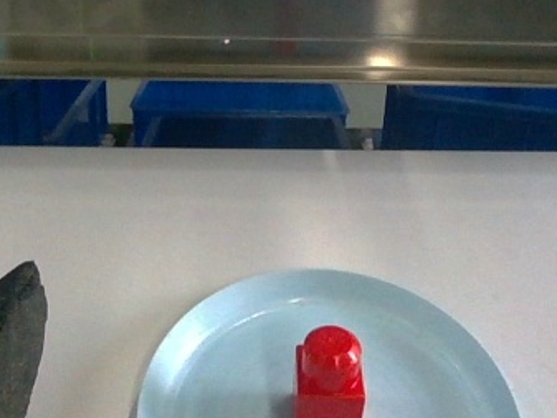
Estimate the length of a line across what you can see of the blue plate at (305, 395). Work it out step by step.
True size ≈ 18.2 cm
Edges: (139, 395), (513, 395)
Size in pixels = 513 − 139 = 374 px
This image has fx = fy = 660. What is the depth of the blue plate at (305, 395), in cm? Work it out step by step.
Depth = focal length × true size ÷ size in pixels = 660 × 18.2 ÷ 374 = 32.1 cm
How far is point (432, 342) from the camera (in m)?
0.360
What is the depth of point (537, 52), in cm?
46.8
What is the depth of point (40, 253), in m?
0.432
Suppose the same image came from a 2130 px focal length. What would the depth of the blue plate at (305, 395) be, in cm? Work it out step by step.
Depth = focal length × true size ÷ size in pixels = 2130 × 18.2 ÷ 374 = 103.7 cm
